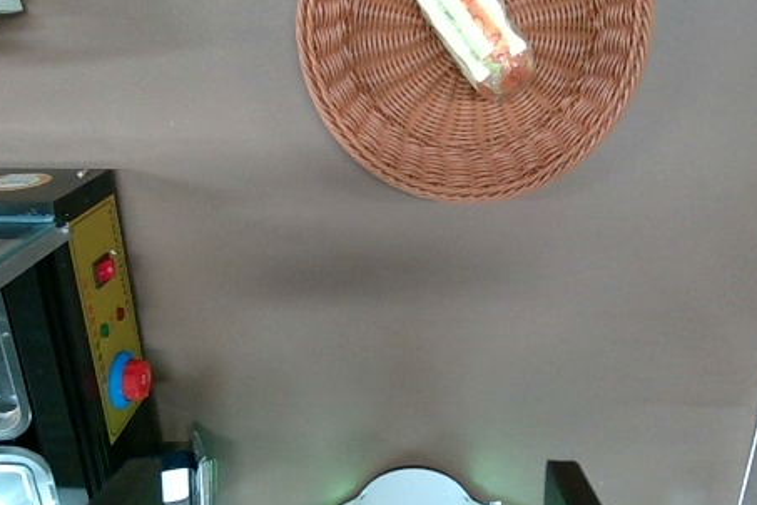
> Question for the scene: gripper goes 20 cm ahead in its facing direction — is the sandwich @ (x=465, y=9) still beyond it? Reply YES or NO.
YES.
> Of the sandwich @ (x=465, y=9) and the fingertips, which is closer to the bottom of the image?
The fingertips.
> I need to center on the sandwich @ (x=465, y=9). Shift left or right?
right
